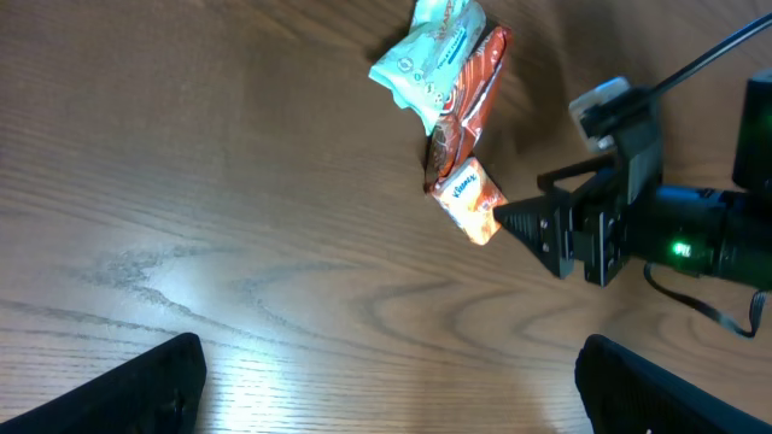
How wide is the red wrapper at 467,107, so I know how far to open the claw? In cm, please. 4 centimeters
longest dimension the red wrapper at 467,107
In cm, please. 16 centimeters
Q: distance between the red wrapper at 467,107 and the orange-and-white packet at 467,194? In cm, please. 8 centimeters
